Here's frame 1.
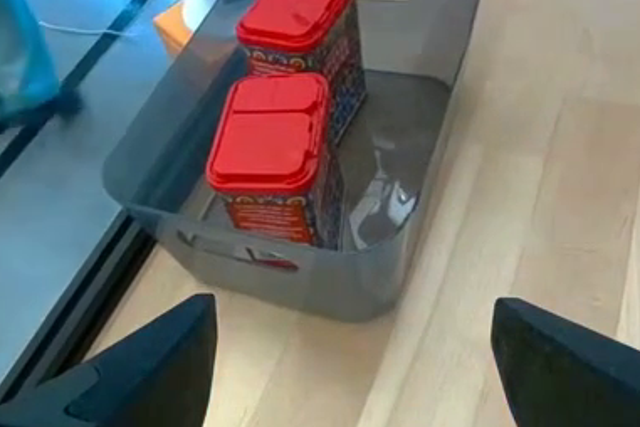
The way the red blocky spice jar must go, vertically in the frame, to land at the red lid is down.
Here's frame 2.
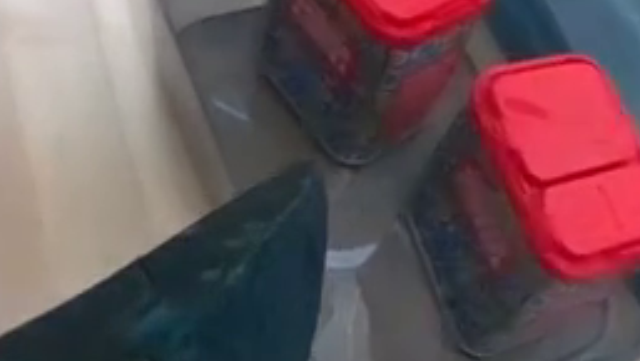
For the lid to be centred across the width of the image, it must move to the left.
